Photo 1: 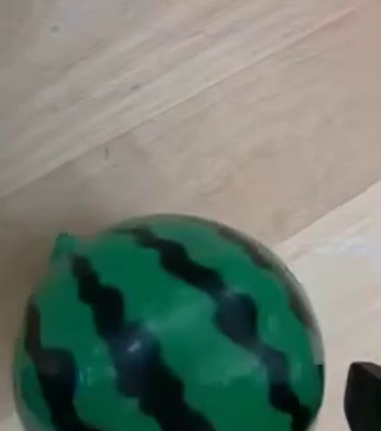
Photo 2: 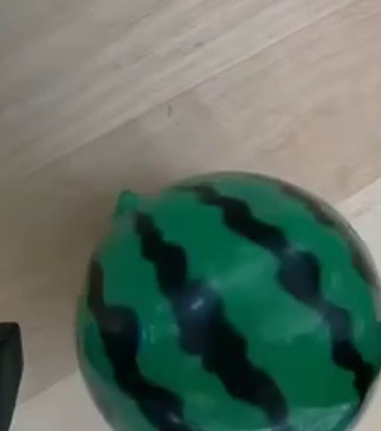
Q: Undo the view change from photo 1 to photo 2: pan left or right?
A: right
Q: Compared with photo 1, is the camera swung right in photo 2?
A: no
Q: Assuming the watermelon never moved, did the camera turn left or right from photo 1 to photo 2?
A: left
